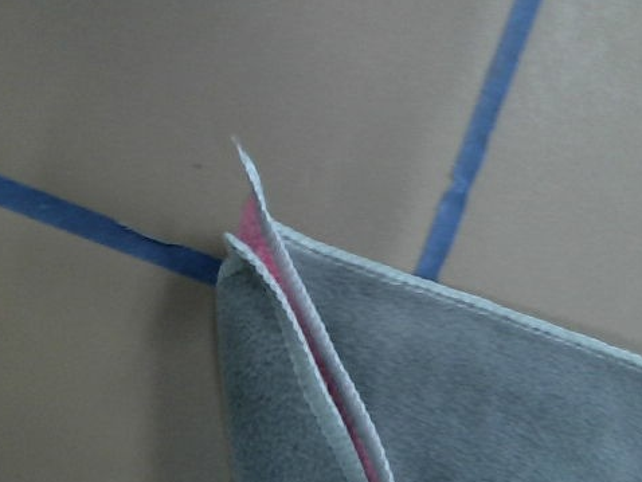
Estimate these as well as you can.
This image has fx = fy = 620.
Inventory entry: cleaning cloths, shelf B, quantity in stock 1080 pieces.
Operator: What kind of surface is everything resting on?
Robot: It is a plain, flat brownish-grey surface.
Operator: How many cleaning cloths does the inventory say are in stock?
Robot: The inventory lists 1080 pieces in stock.
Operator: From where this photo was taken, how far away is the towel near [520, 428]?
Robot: 22.8 centimetres.
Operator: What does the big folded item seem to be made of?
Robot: It seems to be made of a soft, fuzzy fabric with stitched edges.
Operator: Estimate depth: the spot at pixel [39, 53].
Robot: 22.5 centimetres.
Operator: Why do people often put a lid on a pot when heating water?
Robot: A lid keeps the heat in, so the water boils faster.
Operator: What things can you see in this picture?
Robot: There is a folded grey cloth with some pink showing in its fold, and strips of blue tape.
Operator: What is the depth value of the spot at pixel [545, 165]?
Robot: 23.7 centimetres.
